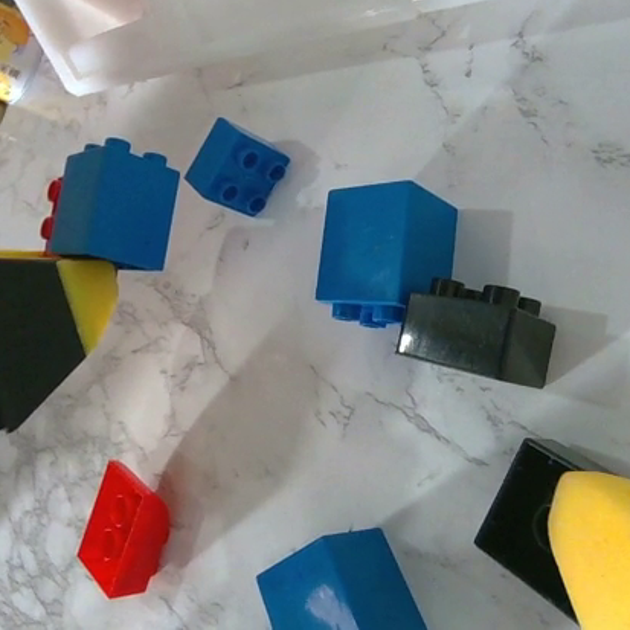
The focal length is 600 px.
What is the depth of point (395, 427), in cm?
20.2
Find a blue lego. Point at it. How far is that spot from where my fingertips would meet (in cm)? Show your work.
Where the fingertips would meet: at (256, 500), depth: about 9.3 cm
Blue lego: at (391, 232), depth: about 18.2 cm
Forward = object depth - fingertip depth = 18.2 - 9.3 = 8.9 cm
Right of the fingertips: about 4.1 cm
Down from the fingertips: about -4.7 cm
Straight-line distance = sqrt(forward^2 + right^2 + down^2) = sqrt(8.9^2 + 4.1^2 + (-4.7)^2) = 10.9 cm
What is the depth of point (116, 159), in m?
0.206
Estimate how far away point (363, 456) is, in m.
0.207
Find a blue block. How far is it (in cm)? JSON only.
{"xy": [342, 583], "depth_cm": 16.9}
